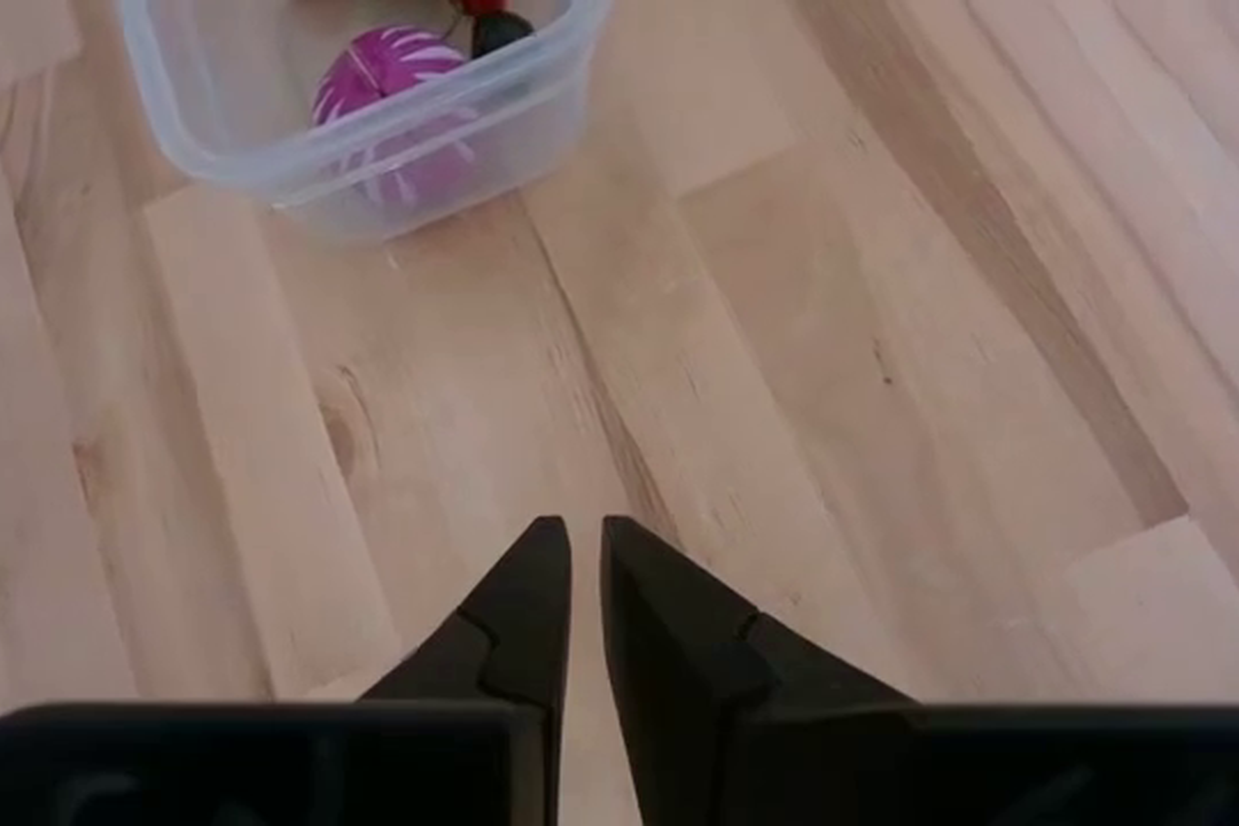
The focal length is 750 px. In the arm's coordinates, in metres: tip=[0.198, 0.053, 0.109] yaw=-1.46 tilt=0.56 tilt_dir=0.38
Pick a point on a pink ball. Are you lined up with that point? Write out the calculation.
Pink ball: at (398, 56)
Going straight down, the gripper lands at: (627, 551)
Gap right in the image ≈ -0.064 m
Gap up in the image ≈ 0.147 m
Image right, in the arm's axes = (cos(yaw), sin(yaw)) = (cos(-1.46), sin(-1.46)) = (0.111, -0.994)
Image up, in the arm's axes = (-sin(yaw), cos(yaw)) = (0.994, 0.111)
Move = gap right * image right + gap up * image up = -0.064 * (0.111, -0.994) + 0.147 * (0.994, 0.111) = (0.139, 0.080) m
Goal = tip + move = (0.198, 0.053) + (0.139, 0.080) = (0.337, 0.133) m
Distance to move = sqrt(0.139^2 + 0.080^2) = 0.160 m
Lined up (within 0.02 m)? 0.160 >= 0.02, so no
